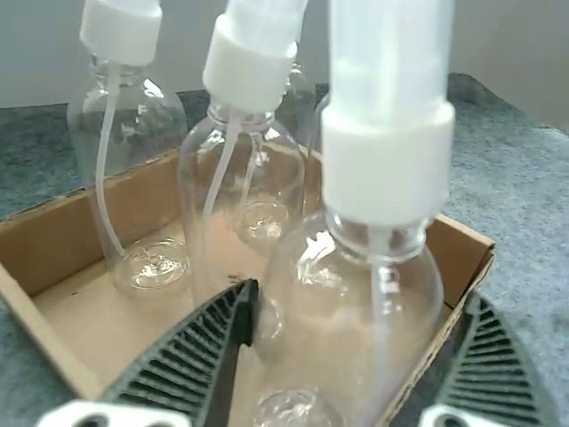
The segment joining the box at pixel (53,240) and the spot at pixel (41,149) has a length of 0.132 m.
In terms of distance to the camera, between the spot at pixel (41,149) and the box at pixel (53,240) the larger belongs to the spot at pixel (41,149).
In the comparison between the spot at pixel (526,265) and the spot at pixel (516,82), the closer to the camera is the spot at pixel (526,265).
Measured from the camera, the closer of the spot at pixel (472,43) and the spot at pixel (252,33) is the spot at pixel (252,33).
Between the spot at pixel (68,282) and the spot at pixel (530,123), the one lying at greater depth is the spot at pixel (530,123).
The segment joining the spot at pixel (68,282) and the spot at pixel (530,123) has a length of 0.404 m.
